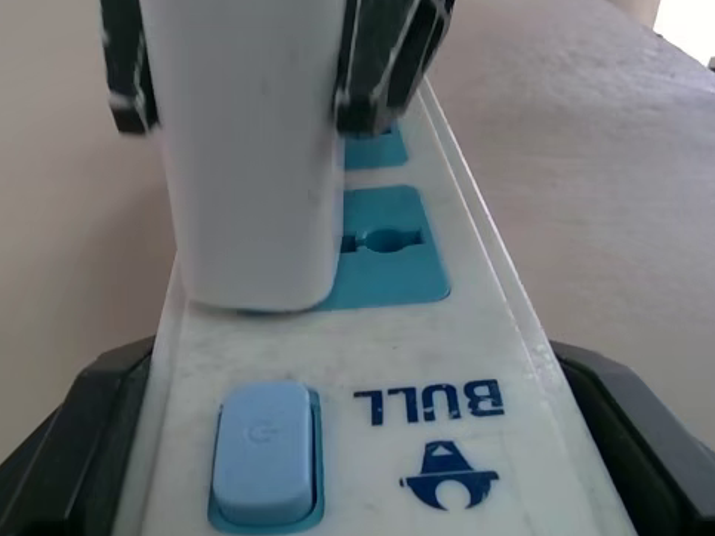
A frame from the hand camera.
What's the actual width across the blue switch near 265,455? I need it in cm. 1.1 centimeters
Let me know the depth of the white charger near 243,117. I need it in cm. 6.8 centimeters
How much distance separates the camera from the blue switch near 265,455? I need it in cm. 6.5 centimeters
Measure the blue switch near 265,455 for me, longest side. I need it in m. 0.017 meters
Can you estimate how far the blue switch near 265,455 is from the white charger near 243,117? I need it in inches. 1.5 inches
